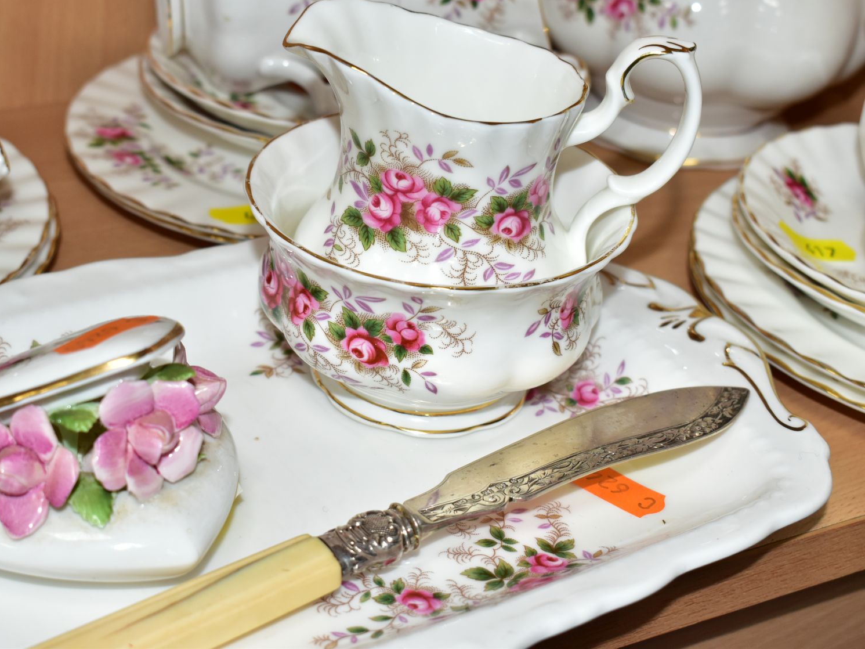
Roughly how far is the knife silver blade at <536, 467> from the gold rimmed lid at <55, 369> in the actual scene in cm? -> ~12.6 centimeters
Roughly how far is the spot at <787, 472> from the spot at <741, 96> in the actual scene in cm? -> ~19.4 centimeters
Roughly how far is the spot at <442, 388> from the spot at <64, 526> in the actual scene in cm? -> ~10.4 centimeters
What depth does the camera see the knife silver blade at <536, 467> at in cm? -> Around 38.7 centimeters.
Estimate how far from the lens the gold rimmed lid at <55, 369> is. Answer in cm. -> Its depth is about 34.6 centimeters.
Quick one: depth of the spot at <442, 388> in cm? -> Maybe 39.1 centimeters.
